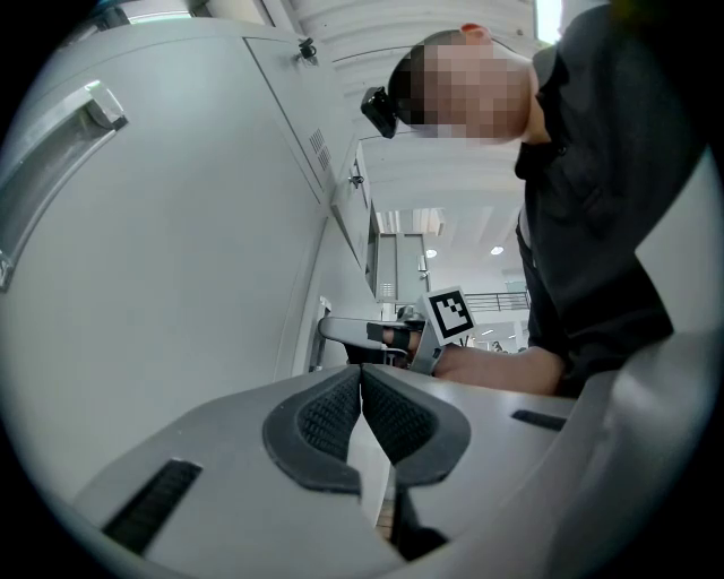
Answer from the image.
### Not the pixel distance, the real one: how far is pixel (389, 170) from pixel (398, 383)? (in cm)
204.5 centimetres.

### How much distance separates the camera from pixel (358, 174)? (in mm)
487 millimetres.

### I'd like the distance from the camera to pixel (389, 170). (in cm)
161.8 centimetres.

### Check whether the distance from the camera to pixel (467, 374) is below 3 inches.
No.

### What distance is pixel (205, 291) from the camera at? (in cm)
9.9 centimetres.

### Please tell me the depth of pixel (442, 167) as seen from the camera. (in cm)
148.1 centimetres.

